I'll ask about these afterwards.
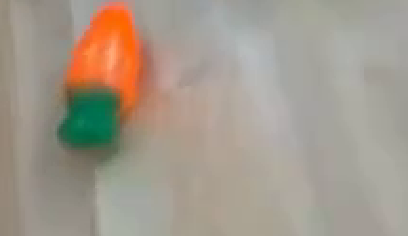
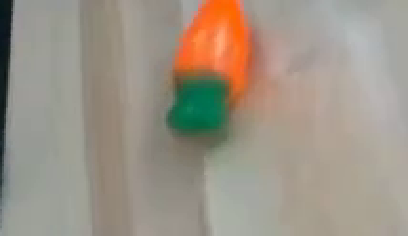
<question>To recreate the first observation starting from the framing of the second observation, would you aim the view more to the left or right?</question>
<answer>Right</answer>
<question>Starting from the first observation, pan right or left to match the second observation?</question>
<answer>Left</answer>
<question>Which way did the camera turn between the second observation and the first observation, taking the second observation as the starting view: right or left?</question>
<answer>Right</answer>
